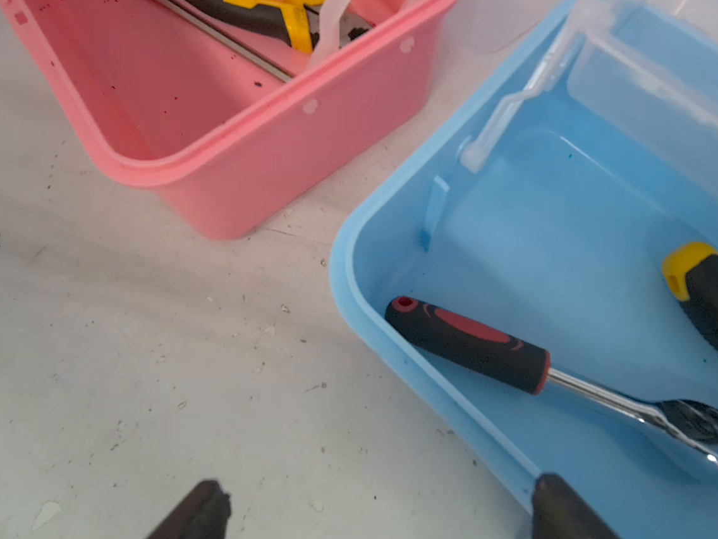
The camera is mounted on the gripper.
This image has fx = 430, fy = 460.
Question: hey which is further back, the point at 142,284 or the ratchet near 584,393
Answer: The point at 142,284 is deeper.

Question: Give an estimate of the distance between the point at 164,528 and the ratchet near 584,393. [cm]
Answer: Somewhere around 15.7 centimeters.

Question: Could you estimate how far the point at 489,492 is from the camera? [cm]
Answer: That's 17.0 centimeters.

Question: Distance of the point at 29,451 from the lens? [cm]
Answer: Approximately 18.0 centimeters.

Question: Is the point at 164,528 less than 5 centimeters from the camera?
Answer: No.

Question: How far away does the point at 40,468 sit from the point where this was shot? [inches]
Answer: I'd estimate 7.0 inches.

